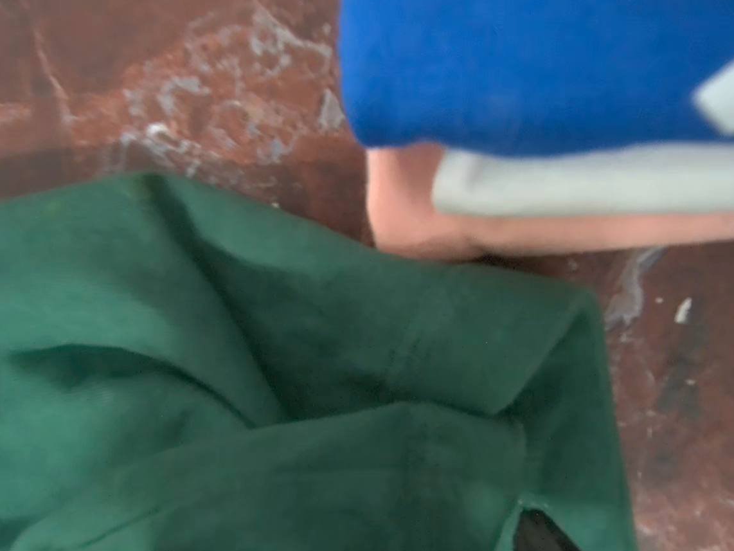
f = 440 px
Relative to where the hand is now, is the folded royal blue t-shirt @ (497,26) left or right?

Right.

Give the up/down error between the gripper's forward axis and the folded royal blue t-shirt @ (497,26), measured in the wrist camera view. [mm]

Up 89 mm.

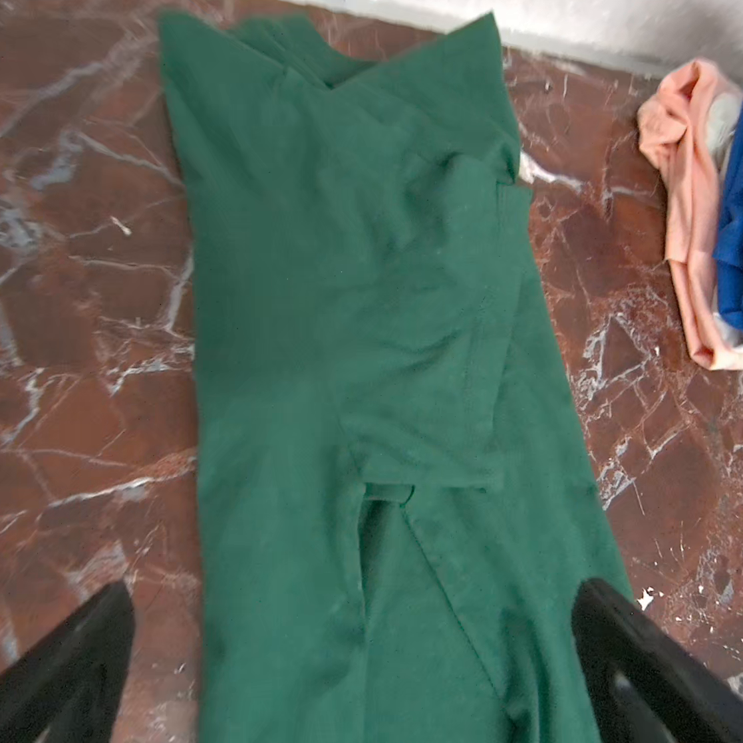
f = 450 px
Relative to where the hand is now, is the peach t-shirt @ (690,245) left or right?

Right.

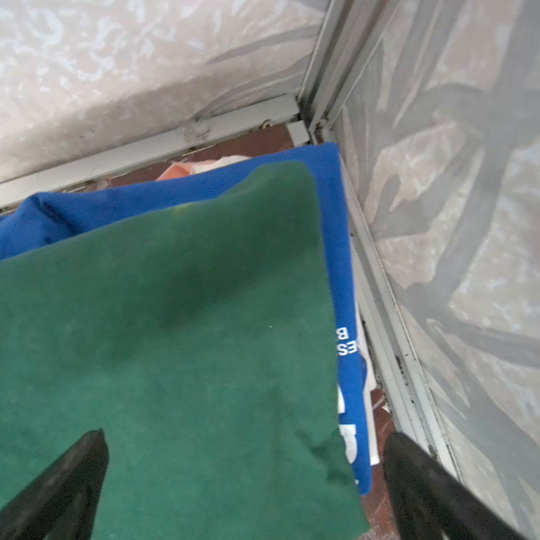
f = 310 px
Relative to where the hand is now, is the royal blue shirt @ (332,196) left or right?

Right.

